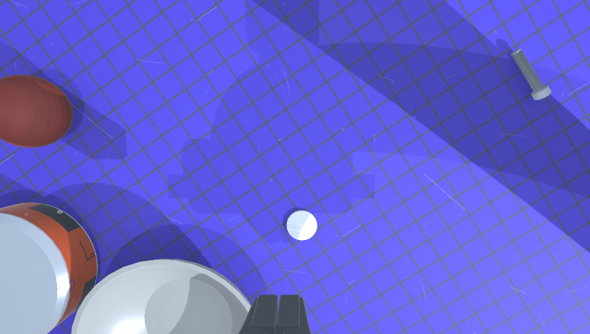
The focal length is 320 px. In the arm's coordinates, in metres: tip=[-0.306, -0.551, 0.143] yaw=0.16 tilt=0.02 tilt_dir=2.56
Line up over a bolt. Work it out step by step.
Bolt: at (531, 76)
Where the gripper would land: (287, 253)
Gap right in the picture ≈ 0.151 m
Gap up in the picture ≈ 0.115 m
Picture right, in the arm's axes = (cos(yaw), sin(yaw)) = (cos(0.16), sin(0.16)) = (0.987, 0.159)
Picture up, in the arm's axes = (-sin(yaw), cos(yaw)) = (-0.159, 0.987)
Move = gap right × picture right + gap up × picture up = 0.151 × (0.987, 0.159) + 0.115 × (-0.159, 0.987) = (0.131, 0.138) m
Goal = tip + move = (-0.306, -0.551) + (0.131, 0.138) = (-0.175, -0.413) m
Length of the move = √(0.131² + 0.138²) = 0.190 m
Lined up before the move (within 0.02 m)? 0.190 ≥ 0.02, so no
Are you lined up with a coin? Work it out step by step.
Coin: at (301, 225)
Where the gripper would land: (287, 253)
Gap right in the picture ≈ 0.010 m
Gap up in the picture ≈ 0.021 m
Picture right, in the arm's axes = (cos(yaw), sin(yaw)) = (cos(0.16), sin(0.16)) = (0.987, 0.159)
Picture up, in the arm's axes = (-sin(yaw), cos(yaw)) = (-0.159, 0.987)
Move = gap right × picture right + gap up × picture up = 0.010 × (0.987, 0.159) + 0.021 × (-0.159, 0.987) = (0.007, 0.022) m
Goal = tip + move = (-0.306, -0.551) + (0.007, 0.022) = (-0.299, -0.529) m
Length of the move = √(0.007² + 0.022²) = 0.023 m
Lined up (within 0.02 m)? 0.023 ≥ 0.02, so no
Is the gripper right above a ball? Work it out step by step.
Ball: at (33, 111)
Where the gripper would land: (287, 253)
Gap right in the picture ≈ -0.136 m
Gap up in the picture ≈ 0.096 m
Picture right, in the arm's axes = (cos(yaw), sin(yaw)) = (cos(0.16), sin(0.16)) = (0.987, 0.159)
Picture up, in the arm's axes = (-sin(yaw), cos(yaw)) = (-0.159, 0.987)
Move = gap right × picture right + gap up × picture up = -0.136 × (0.987, 0.159) + 0.096 × (-0.159, 0.987) = (-0.149, 0.073) m
Goal = tip + move = (-0.306, -0.551) + (-0.149, 0.073) = (-0.455, -0.478) m
Length of the move = √((-0.149)² + 0.073²) = 0.166 m
Lined up (within 0.02 m)? 0.166 ≥ 0.02, so no
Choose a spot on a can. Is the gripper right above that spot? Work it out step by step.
Can: at (42, 268)
Where the gripper would land: (287, 253)
Gap right in the picture ≈ -0.142 m
Gap up in the picture ≈ 0.005 m (as if seen from straight overhead; perspective puts the point's pixel below the landing spot)
Picture right, in the arm's axes = (cos(yaw), sin(yaw)) = (cos(0.16), sin(0.16)) = (0.987, 0.159)
Picture up, in the arm's axes = (-sin(yaw), cos(yaw)) = (-0.159, 0.987)
Move = gap right × picture right + gap up × picture up = -0.142 × (0.987, 0.159) + 0.005 × (-0.159, 0.987) = (-0.141, -0.018) m
Goal = tip + move = (-0.306, -0.551) + (-0.141, -0.018) = (-0.447, -0.569) m
Length of the move = √((-0.141)² + (-0.018)²) = 0.142 m
Lined up (within 0.02 m)? 0.142 ≥ 0.02, so no
